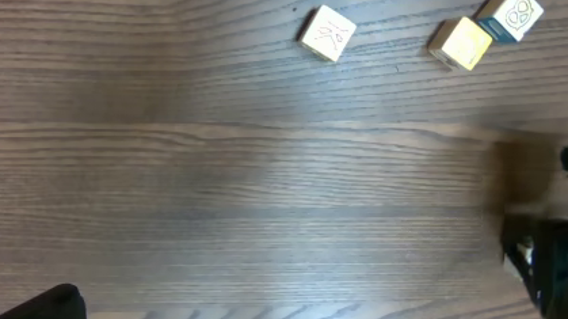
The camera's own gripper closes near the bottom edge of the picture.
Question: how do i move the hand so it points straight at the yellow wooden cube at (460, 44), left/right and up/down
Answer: 11.3 centimeters to the right and 0.2 centimeters up.

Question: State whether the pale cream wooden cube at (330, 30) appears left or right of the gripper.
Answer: Right, that's it.

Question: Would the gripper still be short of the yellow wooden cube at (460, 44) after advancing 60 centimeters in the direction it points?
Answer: No.

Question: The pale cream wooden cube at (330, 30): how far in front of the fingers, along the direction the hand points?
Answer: The pale cream wooden cube at (330, 30): 25.0 centimeters.

